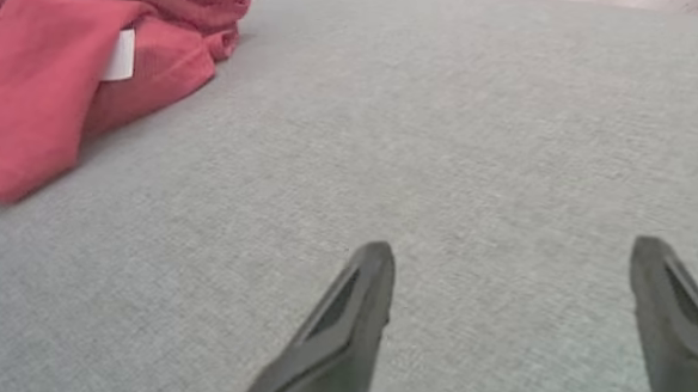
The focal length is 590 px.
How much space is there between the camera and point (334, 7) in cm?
44.6

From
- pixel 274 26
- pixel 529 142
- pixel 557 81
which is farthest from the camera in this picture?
pixel 274 26

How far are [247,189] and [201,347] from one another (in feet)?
0.26

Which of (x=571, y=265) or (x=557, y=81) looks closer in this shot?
(x=571, y=265)

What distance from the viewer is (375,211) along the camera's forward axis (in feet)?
0.73

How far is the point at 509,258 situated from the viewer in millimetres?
180

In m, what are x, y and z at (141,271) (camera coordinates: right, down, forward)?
(-0.075, 0.028, 0.245)

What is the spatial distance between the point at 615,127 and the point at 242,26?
0.32 m

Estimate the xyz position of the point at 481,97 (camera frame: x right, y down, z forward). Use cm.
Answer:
(6.0, -4.6, 26.9)

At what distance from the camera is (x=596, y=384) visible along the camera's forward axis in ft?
0.45

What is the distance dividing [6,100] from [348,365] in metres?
0.30

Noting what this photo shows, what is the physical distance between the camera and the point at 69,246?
27.7 cm

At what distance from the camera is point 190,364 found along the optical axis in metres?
0.20

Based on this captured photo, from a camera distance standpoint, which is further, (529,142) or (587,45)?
(587,45)

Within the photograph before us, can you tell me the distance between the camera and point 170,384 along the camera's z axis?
0.19 m

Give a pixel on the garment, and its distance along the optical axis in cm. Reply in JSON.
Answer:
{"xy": [61, 58], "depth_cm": 33.5}

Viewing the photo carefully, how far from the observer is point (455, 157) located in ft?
0.77

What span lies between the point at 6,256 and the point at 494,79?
0.23m
